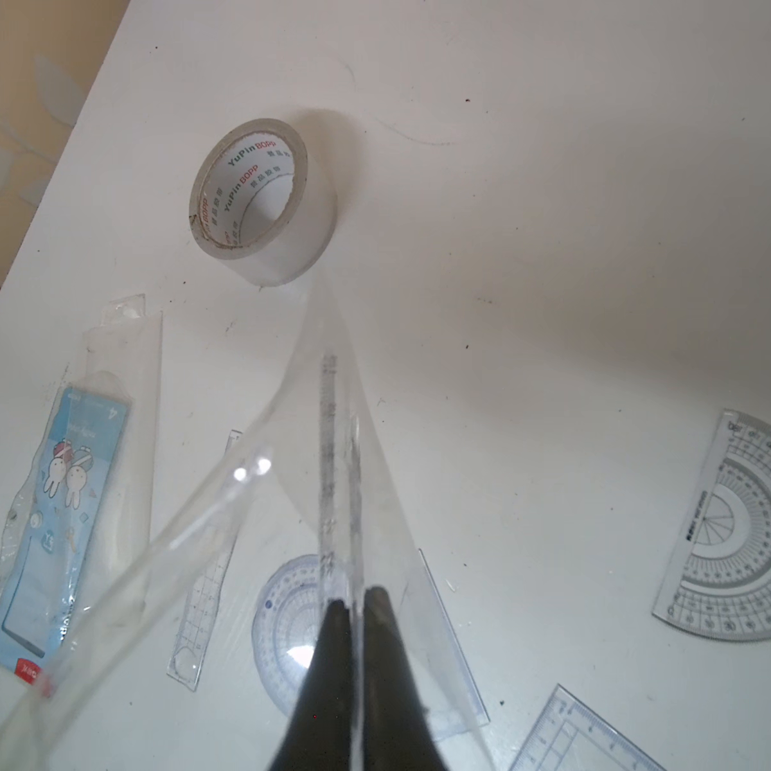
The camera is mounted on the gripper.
From the camera's view, which side of the gripper, right or left, is the same side the tape roll is on?
=> left
Is 'go right' good advice for getting the gripper to the tape roll, judging by the camera view?
=> no
